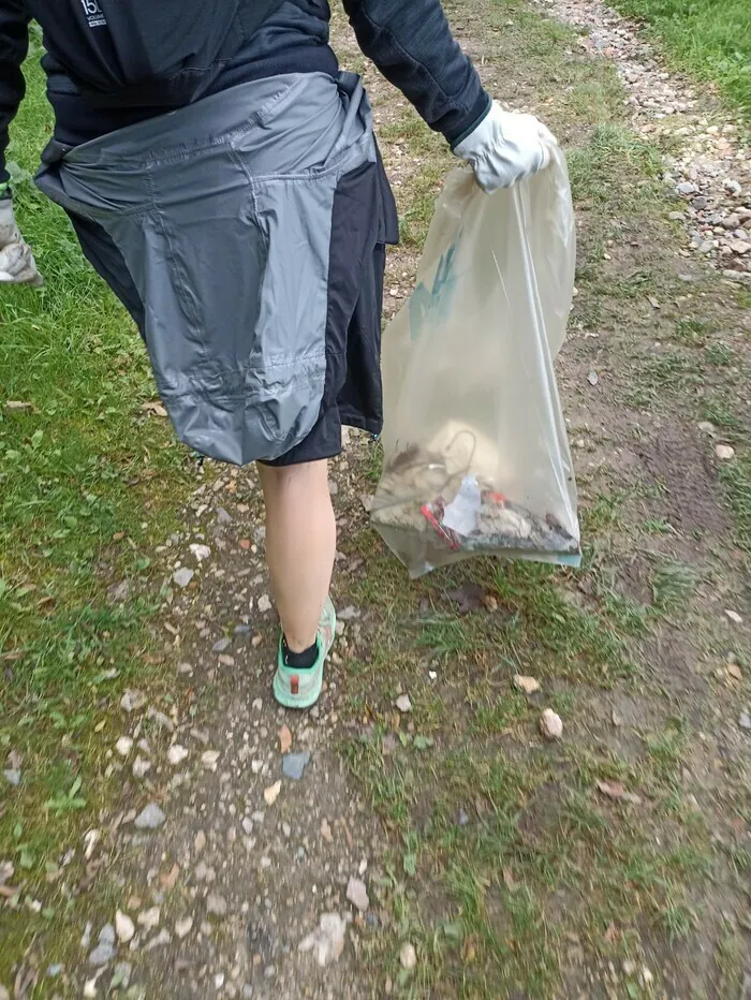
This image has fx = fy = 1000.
Q: Based on this photo, what's the distance between the white rubber glove seen at (506,148) and the mint green sneaker seen at (311,677)? A rough figure will do.
A: About 82 centimetres, straight-line.
Q: How far does the camera sit from the white rubber glove seen at (506,148)? A rough figure will do.
A: Around 130 centimetres.
Q: Point (341,754) and the translucent plastic trash bag seen at (481,384): distance? A rough figure will do.
A: It comes to 62 centimetres.
Q: Compute the depth of point (341,754) in camera coordinates. A rough figure will do.
A: The depth is 153 centimetres.
Q: What's the range from the camera to the translucent plastic trash bag seen at (481,384)? A rough figure will do.
A: I'd estimate 160 centimetres.
Q: How far is the mint green sneaker from me, looking through this camera? A rough figure will do.
A: About 156 centimetres.
Q: What depth would a depth sensor at the camera report for point (50,523)? A rough figure will do.
A: About 184 centimetres.
Q: what's the real distance point (88,136) to point (393,760)
A rough figure will do.
A: Estimated: 96 centimetres.
